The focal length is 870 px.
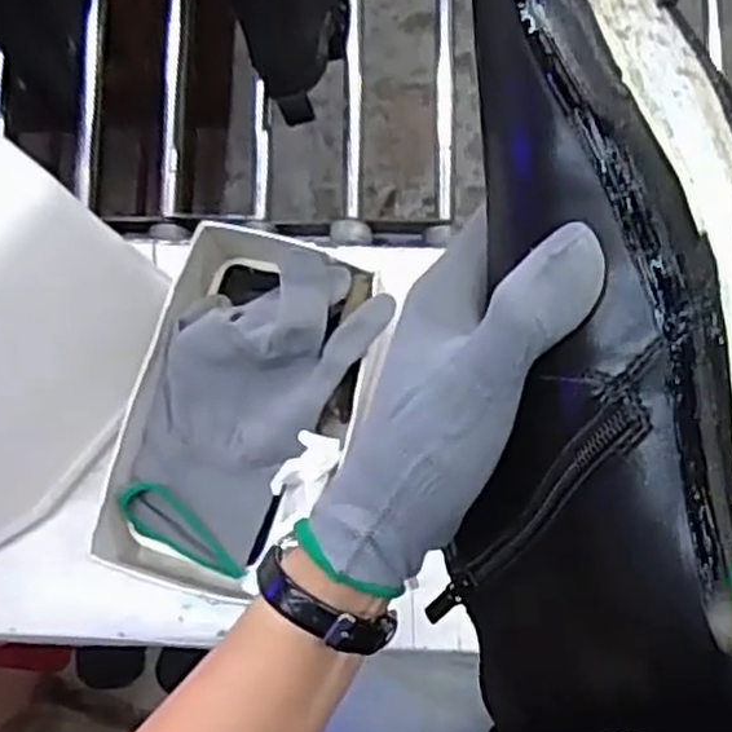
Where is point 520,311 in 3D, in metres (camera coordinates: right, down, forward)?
(0.045, -0.014, 0.247)

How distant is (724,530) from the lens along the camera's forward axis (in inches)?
8.73

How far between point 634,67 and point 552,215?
0.156 feet

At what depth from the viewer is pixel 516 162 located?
270 mm

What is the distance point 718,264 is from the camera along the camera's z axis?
252mm

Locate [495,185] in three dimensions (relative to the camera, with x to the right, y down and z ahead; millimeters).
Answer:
(42, -53, 277)

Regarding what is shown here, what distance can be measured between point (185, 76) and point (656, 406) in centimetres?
47.5

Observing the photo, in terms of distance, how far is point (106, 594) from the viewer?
492mm

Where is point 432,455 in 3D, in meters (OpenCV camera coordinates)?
(0.022, 0.029, 0.267)

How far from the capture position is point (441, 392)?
26.8 centimetres

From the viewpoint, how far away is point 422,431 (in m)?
0.270

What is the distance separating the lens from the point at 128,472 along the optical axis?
18.57 inches

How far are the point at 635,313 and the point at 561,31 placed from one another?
0.262 ft

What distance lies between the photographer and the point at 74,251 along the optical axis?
0.415 meters

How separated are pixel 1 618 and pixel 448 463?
0.347m

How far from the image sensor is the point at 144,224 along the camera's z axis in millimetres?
592
